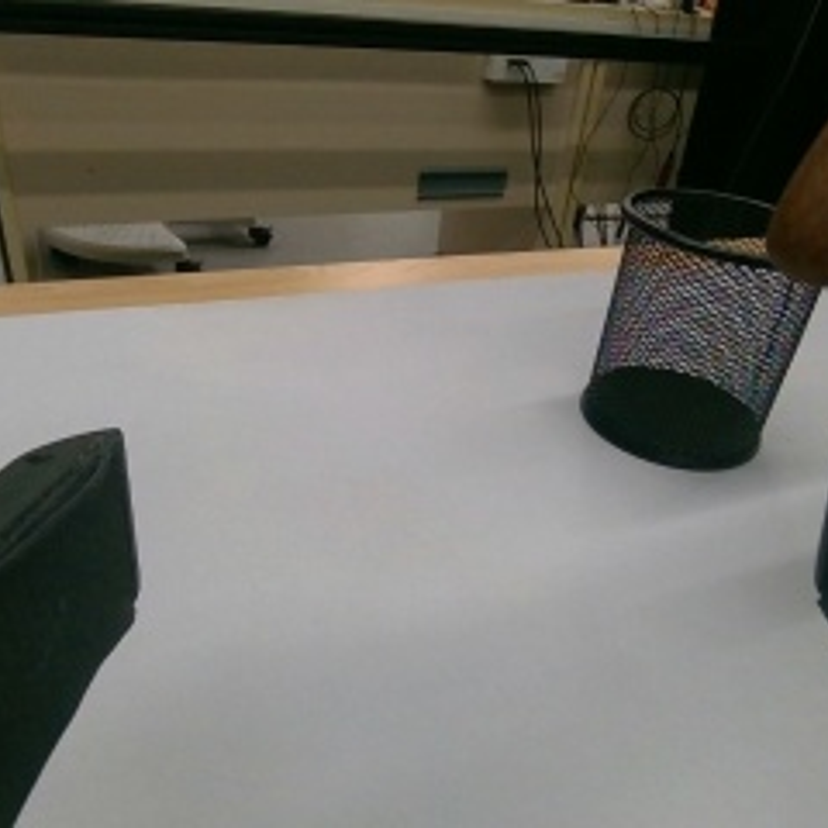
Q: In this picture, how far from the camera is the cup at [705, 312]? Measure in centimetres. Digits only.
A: 29
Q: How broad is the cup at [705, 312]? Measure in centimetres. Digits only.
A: 8
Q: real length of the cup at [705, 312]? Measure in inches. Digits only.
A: 5
